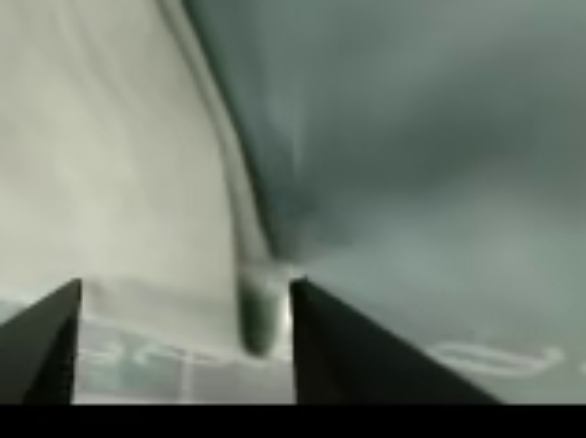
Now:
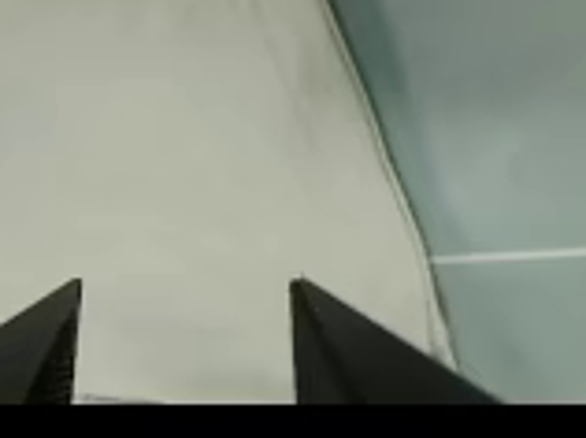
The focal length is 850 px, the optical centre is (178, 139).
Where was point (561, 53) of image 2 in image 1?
out of view
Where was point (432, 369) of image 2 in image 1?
on the gripper
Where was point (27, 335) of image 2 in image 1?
on the gripper
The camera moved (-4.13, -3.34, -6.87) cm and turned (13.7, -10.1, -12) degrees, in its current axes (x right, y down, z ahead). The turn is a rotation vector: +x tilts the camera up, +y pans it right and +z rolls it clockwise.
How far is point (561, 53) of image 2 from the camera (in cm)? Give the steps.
In image 1: out of view, so can't triangulate
Depth ≈ 19.5 cm
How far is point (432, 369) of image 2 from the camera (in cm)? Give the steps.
In image 1: it moves with the camera, so can't triangulate
Depth ≈ 14.5 cm
